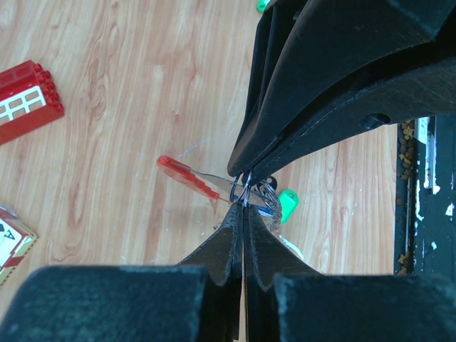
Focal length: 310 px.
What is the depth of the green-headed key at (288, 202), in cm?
34.4
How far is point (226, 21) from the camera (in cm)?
39.4
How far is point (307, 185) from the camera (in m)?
0.35
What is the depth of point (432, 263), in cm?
33.0
